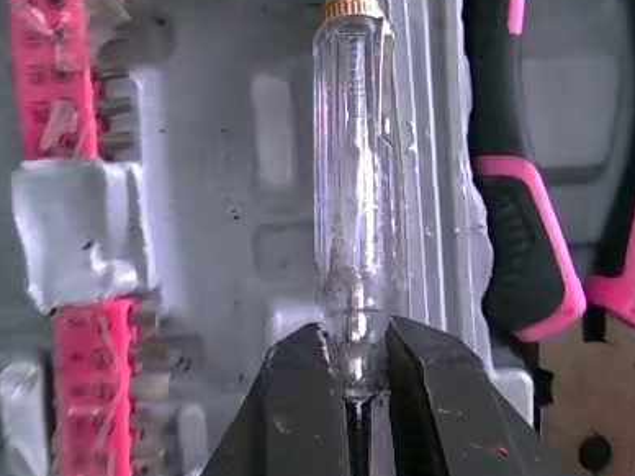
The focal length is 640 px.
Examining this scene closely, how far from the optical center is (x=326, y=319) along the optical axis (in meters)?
0.100

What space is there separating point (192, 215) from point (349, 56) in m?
0.057

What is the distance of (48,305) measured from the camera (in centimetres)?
13.1

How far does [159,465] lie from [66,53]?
8.9 cm

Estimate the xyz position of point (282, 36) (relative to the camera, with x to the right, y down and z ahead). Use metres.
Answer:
(-0.008, -0.045, 0.149)

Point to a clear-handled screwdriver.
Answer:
[351, 193]

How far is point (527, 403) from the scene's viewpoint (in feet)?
0.469

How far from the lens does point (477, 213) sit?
141mm

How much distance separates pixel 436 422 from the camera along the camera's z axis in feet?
0.219

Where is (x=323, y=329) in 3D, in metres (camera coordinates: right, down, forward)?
(0.001, 0.014, 0.094)

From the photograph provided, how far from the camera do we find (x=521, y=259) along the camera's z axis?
0.465ft

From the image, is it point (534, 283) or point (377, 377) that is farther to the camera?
point (534, 283)

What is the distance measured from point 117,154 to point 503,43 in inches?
3.40

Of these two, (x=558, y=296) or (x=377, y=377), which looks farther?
(x=558, y=296)

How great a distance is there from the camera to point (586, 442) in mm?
145

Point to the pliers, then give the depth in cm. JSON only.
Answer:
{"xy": [524, 262], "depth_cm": 14.2}

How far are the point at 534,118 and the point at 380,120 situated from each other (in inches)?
2.33

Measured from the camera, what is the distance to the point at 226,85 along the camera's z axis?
14.8cm
